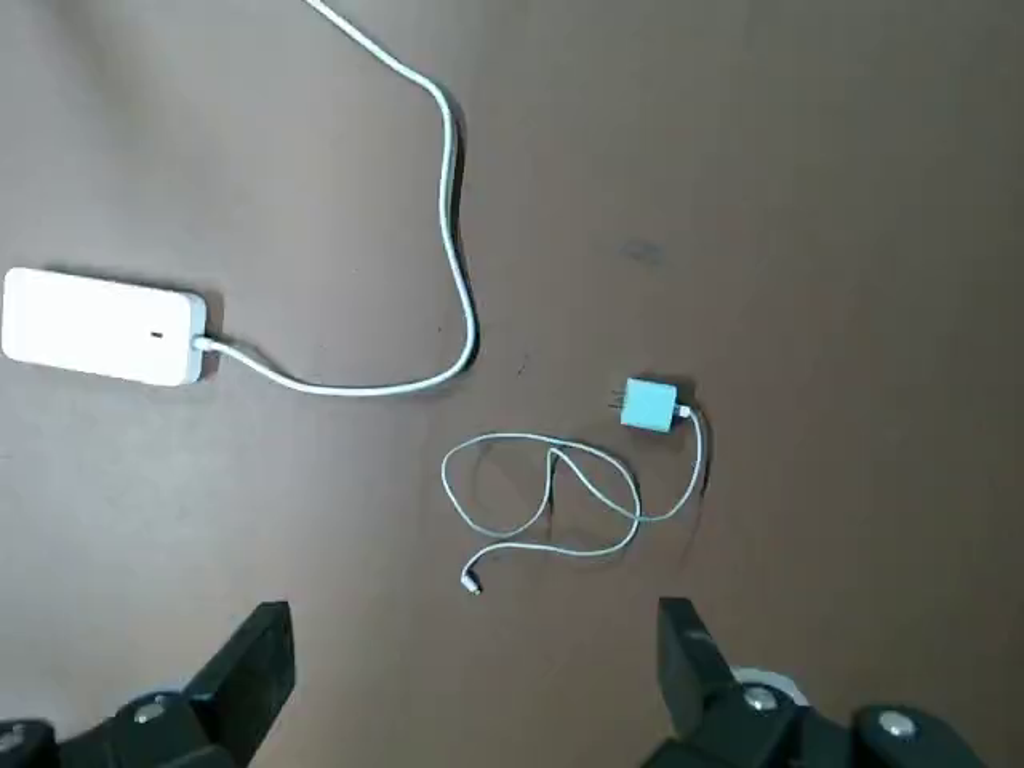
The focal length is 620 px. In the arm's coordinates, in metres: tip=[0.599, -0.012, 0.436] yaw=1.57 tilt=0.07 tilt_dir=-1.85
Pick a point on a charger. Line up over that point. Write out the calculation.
Charger: pixel (650, 407)
Spot straight below the gripper: (535, 399)
Gap right in the picture ≈ 0.103 m
Gap up in the picture ≈ -0.004 m
Picture right, in the arm's axes = (cos(yaw), sin(yaw)) = (cos(1.57), sin(1.57)) = (0.001, 1.000)
Picture up, in the arm's axes = (-sin(yaw), cos(yaw)) = (-1.000, 0.001)
Move = gap right × picture right + gap up × picture up = 0.103 × (0.001, 1.000) + (-0.004) × (-1.000, 0.001) = (0.004, 0.103) m
New position = tip + move = (0.599, -0.012) + (0.004, 0.103) = (0.603, 0.091) m
Length of the move = √(0.004² + 0.103²) = 0.103 m
Lined up already (within 0.02 m)? 0.103 ≥ 0.02, so no
